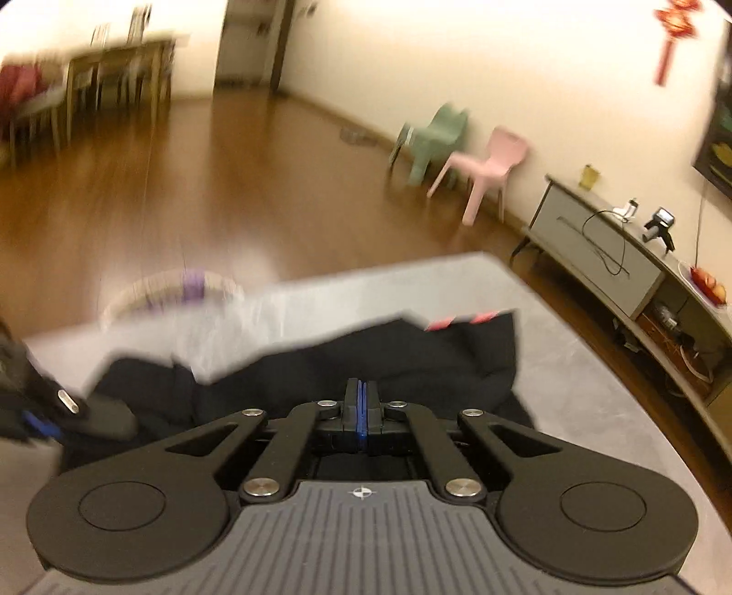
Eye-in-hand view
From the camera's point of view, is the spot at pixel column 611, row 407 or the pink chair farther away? In this photo, of the pink chair and the spot at pixel column 611, row 407, the more distant one is the pink chair.
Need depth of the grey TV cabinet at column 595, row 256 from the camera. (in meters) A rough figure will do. The photo places the grey TV cabinet at column 595, row 256 at a depth of 1.1 metres.
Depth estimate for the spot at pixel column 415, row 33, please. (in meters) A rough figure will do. The camera sees the spot at pixel column 415, row 33 at a depth of 1.9 metres.
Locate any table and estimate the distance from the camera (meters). column 572, row 389, 0.3 metres
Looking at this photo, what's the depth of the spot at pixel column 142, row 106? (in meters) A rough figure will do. The z-distance from the camera to the spot at pixel column 142, row 106 is 2.6 metres.
